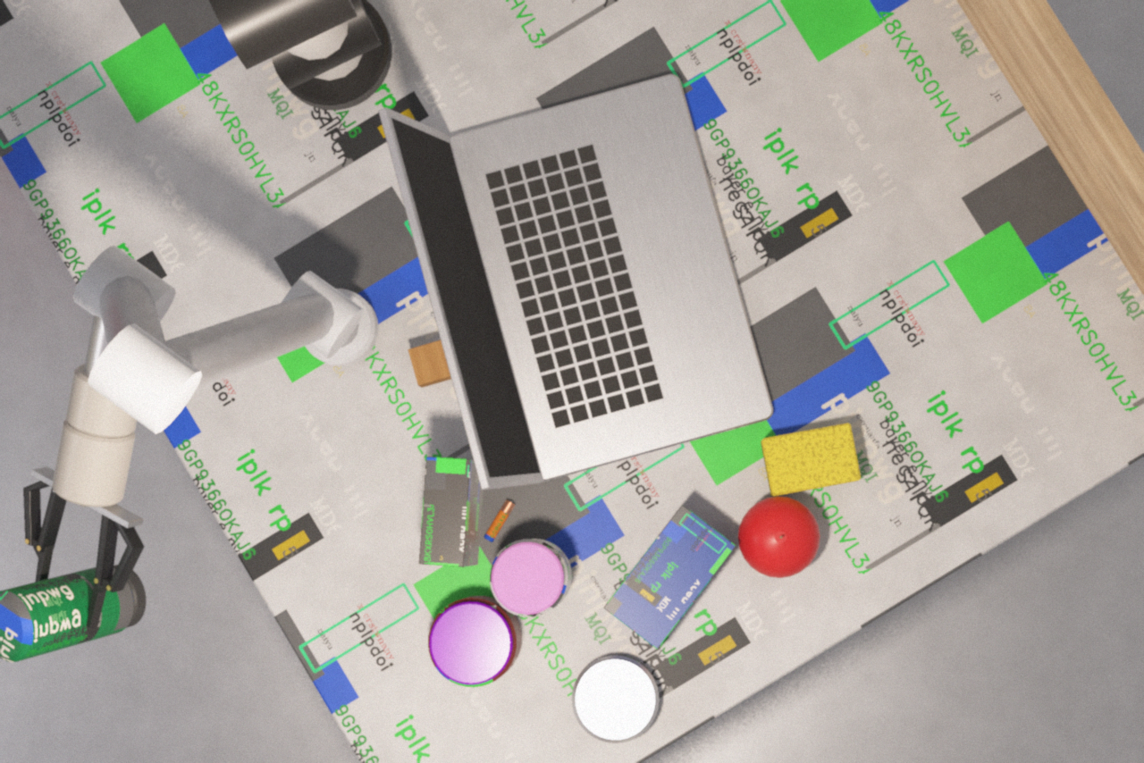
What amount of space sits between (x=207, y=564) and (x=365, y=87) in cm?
104.6

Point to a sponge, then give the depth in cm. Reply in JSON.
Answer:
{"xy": [811, 459], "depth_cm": 230.4}

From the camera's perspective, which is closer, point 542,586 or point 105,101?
point 542,586

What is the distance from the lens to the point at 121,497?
2.005m

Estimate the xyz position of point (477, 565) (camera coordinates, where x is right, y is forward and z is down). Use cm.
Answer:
(-9.3, 234.9, 18.2)

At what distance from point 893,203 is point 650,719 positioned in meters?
0.564

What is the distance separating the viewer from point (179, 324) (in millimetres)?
2377

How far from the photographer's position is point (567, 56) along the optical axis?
2.379 meters

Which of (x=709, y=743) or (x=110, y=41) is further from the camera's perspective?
(x=709, y=743)

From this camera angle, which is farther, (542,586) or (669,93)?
(669,93)

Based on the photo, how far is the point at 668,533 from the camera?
226.9cm

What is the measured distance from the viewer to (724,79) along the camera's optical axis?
237.1 cm

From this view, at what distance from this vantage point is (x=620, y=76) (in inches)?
93.51

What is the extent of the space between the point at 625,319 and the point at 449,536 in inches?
12.22

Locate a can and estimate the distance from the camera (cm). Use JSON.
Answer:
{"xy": [615, 699], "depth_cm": 230.0}

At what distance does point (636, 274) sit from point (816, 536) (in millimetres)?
314

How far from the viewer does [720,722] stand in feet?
10.361

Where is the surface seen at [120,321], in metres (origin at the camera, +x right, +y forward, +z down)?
(-0.350, 1.838, -0.047)

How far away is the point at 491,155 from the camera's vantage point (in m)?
2.363
